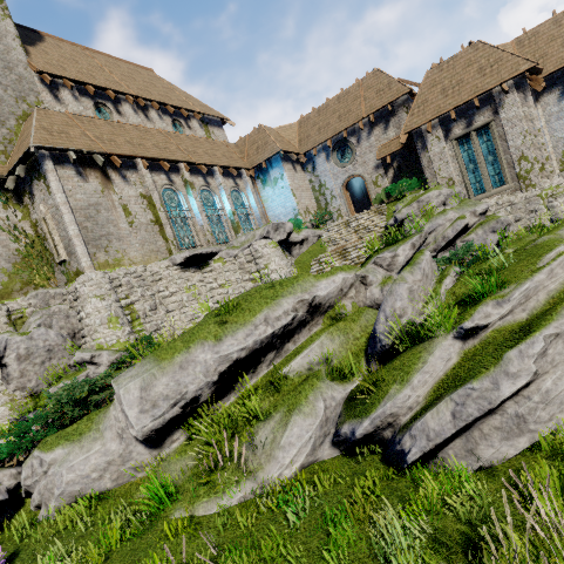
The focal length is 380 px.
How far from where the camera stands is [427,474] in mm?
5424

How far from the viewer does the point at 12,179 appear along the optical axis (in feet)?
61.6

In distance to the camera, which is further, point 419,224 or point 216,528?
point 419,224

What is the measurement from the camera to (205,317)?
9903mm

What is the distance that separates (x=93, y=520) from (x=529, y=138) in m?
24.0

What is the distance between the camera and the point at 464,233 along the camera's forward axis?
1603 cm

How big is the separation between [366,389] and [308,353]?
2.35 meters

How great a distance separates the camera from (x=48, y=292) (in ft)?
59.7

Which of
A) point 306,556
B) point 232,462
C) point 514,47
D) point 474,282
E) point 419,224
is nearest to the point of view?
point 306,556

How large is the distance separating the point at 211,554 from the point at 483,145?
22990mm

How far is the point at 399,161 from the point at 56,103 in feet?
69.0

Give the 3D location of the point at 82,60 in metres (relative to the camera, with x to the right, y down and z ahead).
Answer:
(-12.98, -14.37, 26.60)

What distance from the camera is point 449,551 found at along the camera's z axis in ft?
14.4

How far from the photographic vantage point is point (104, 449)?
28.1ft

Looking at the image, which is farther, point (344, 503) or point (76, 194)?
point (76, 194)

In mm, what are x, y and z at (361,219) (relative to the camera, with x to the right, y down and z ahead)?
(5183, -3903, 24333)

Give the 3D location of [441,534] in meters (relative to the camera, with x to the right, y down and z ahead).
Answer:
(2.13, 3.37, 4.65)

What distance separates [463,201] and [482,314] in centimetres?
1275

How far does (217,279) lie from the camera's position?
811 inches

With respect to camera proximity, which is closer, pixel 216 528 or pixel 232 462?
pixel 216 528

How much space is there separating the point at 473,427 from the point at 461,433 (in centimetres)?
21

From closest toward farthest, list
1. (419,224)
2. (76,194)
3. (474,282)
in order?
(474,282), (419,224), (76,194)

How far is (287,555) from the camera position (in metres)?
5.00
